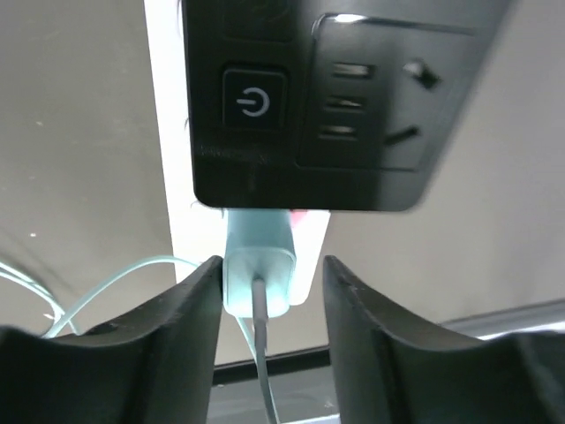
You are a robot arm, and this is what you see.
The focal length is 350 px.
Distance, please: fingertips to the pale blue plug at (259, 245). Roughly 2.6 centimeters
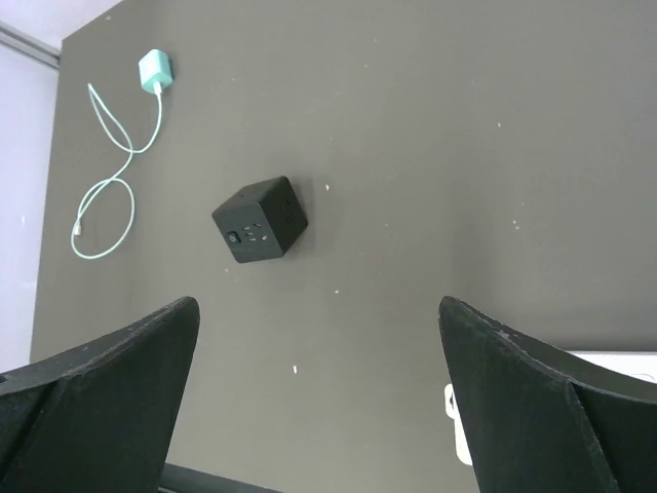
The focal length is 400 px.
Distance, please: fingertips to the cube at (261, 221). Roughly 22.2 centimeters
